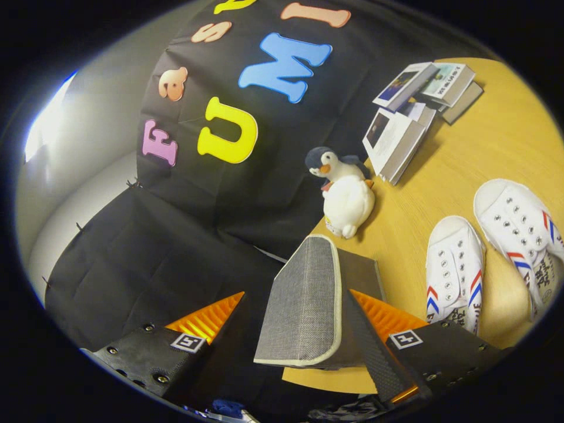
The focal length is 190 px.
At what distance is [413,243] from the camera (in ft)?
0.970

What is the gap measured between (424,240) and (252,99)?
822mm

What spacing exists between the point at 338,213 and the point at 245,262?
77.1cm

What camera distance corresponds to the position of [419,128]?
282 mm

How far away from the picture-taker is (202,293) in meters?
0.855

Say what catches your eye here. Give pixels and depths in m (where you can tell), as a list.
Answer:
- plush penguin (346, 197): 0.478 m
- grey fabric storage box (363, 271): 0.331 m
- wooden table (479, 152)

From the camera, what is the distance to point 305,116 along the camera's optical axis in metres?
0.690

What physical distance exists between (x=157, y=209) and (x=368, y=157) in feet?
4.135

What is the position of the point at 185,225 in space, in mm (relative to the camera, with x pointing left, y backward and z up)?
(608, -1111, -93)

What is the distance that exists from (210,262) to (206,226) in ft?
0.919

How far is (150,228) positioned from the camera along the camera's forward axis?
0.981 metres

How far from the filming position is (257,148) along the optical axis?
0.840m

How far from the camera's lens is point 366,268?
1.128 feet

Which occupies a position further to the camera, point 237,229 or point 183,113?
point 237,229

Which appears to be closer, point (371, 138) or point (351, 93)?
point (371, 138)

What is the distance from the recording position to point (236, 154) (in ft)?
2.890

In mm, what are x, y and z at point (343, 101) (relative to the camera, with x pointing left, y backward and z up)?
(-226, -605, 494)
